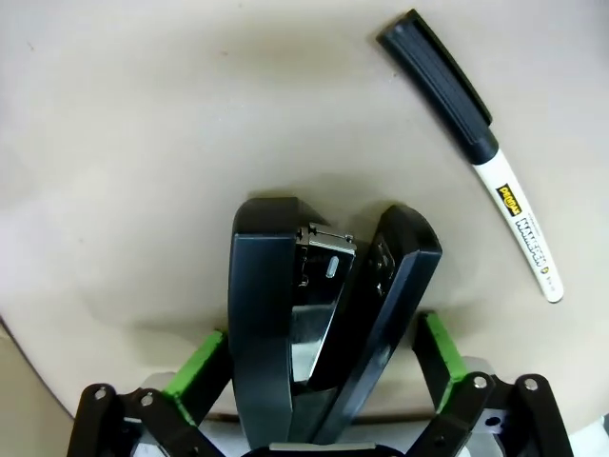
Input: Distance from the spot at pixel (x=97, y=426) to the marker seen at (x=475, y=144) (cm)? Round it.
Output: 13
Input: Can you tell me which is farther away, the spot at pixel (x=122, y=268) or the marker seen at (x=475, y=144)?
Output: spot at pixel (x=122, y=268)
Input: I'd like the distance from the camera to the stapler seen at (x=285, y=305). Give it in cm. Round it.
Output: 9
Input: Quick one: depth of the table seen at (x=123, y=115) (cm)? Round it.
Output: 9
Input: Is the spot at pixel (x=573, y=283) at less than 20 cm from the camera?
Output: yes
